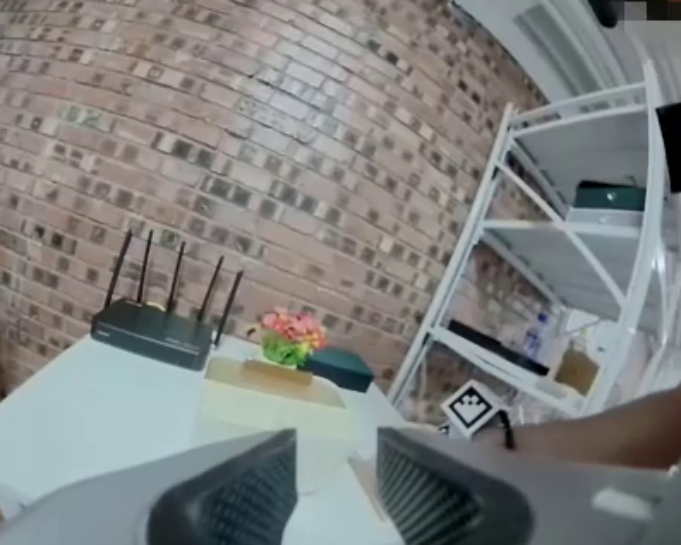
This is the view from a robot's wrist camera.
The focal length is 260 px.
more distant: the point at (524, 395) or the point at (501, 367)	point at (524, 395)
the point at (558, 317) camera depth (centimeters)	124.4
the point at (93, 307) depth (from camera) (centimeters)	55.4
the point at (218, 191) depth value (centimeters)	65.0
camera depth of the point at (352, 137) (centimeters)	75.5
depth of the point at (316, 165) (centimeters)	73.1
